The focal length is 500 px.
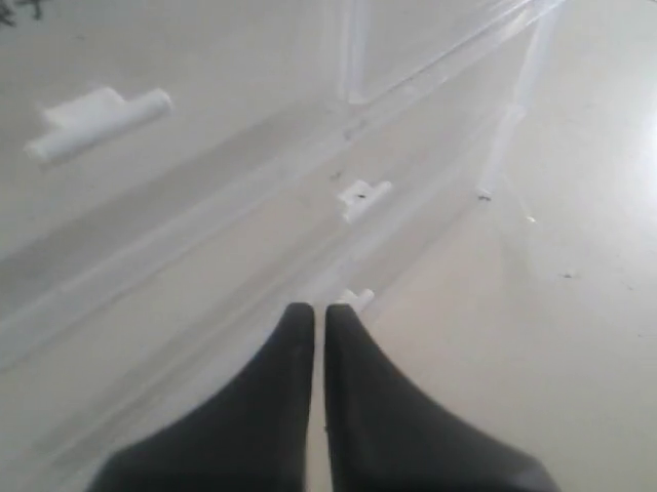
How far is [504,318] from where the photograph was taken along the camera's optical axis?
0.281m

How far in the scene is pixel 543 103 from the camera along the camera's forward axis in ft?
1.429

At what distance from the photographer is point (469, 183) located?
1.179 feet

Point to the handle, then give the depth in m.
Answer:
[358, 297], 0.285 m

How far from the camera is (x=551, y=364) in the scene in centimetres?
25.9

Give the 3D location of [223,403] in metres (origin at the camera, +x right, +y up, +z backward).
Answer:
(-0.015, -0.026, -0.074)

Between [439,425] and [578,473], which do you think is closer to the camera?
[439,425]

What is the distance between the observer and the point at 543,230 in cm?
32.6

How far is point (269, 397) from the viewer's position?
74 mm

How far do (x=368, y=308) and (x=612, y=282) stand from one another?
0.142 m

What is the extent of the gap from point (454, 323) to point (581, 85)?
29.6cm

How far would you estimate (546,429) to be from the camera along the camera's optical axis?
23.5 centimetres

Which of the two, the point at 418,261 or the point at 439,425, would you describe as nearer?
the point at 439,425

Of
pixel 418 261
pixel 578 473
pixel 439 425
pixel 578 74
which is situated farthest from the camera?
pixel 578 74

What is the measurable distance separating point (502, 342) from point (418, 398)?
21.7 centimetres

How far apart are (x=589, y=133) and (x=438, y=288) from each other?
20.8cm

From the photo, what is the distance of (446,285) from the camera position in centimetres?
29.7

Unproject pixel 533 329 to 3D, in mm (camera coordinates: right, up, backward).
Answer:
(111, -57, -275)
